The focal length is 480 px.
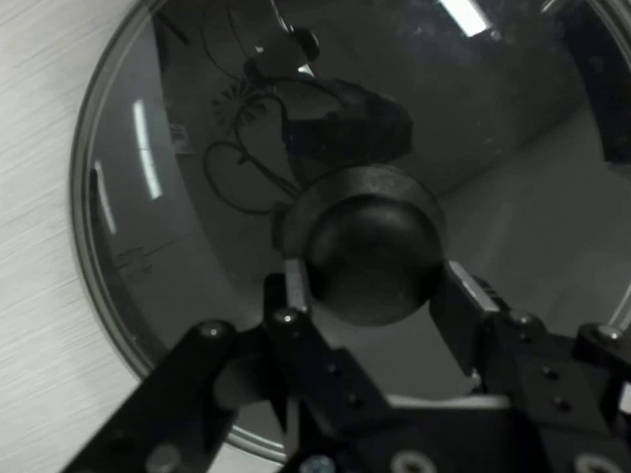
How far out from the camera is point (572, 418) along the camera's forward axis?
8.8 cm

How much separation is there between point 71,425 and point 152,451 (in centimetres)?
36.3

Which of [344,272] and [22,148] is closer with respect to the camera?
[344,272]

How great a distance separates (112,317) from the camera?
23.3 cm

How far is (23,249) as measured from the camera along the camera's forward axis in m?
0.337

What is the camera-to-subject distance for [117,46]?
201mm

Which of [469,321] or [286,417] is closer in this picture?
[286,417]

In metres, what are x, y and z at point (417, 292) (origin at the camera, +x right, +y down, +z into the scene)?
(0.034, 0.019, 0.166)

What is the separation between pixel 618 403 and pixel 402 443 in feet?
0.246

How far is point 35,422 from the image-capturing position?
14.87 inches

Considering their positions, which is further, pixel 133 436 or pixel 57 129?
pixel 57 129

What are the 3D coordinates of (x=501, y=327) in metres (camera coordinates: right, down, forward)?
(0.047, 0.023, 0.127)

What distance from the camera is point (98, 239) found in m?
0.230

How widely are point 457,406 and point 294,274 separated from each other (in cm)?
6.8

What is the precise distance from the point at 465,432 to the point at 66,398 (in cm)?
37.2

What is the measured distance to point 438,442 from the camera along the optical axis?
0.089m

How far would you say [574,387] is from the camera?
0.319 ft
